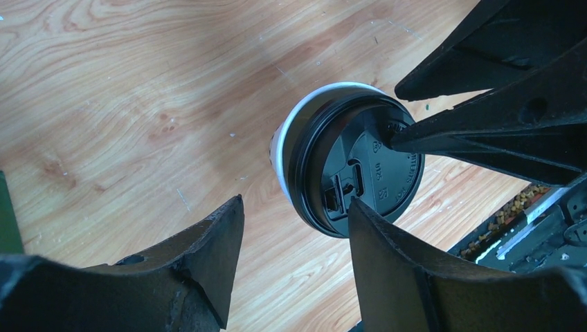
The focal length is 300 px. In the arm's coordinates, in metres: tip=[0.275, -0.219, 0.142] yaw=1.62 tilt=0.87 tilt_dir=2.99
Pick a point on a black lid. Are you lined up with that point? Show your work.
Black lid: at (345, 166)
Going straight down, the gripper lands at: (288, 198)
Offset right in the picture: about 0.027 m
Offset up in the picture: about 0.019 m
Picture right, in the arm's axes = (cos(yaw), sin(yaw)) = (cos(1.62), sin(1.62)) = (-0.049, 0.999)
Picture up, in the arm's axes = (-sin(yaw), cos(yaw)) = (-0.999, -0.049)
Move = offset right * picture right + offset up * picture up = 0.027 * (-0.049, 0.999) + 0.019 * (-0.999, -0.049) = (-0.020, 0.026) m
Target = tip + move = (0.275, -0.219) + (-0.020, 0.026) = (0.255, -0.193) m
Length of the move = sqrt((-0.020)^2 + 0.026^2) = 0.033 m
Lined up (within 0.02 m)? 0.033 >= 0.02, so no
